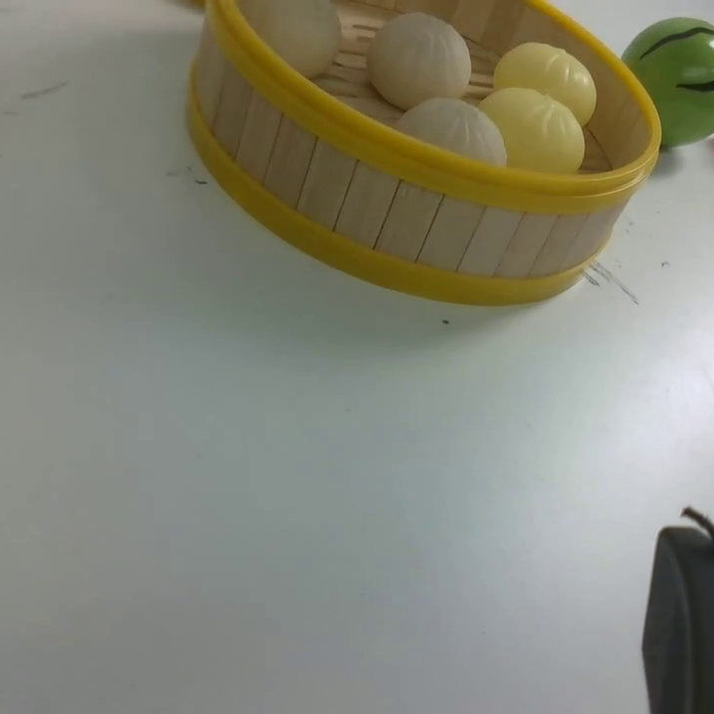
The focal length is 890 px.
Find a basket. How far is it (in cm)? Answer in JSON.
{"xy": [453, 229], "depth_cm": 36.3}
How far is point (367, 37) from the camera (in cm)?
48.3
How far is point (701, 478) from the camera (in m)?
0.37
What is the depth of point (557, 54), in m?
0.46
